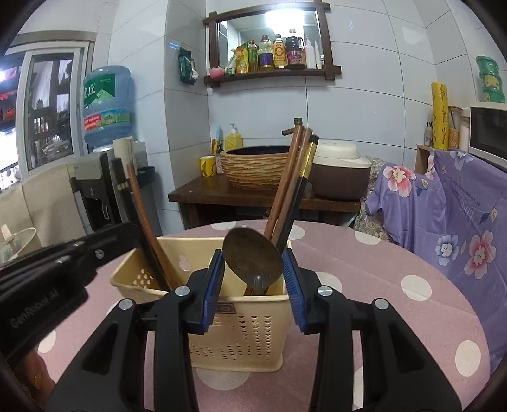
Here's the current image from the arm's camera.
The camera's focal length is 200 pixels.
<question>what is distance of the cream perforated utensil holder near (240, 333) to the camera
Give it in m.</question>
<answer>0.125 m</answer>
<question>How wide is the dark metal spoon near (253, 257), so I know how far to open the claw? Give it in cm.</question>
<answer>3.3 cm</answer>
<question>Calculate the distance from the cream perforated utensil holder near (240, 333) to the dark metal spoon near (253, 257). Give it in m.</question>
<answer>0.065 m</answer>
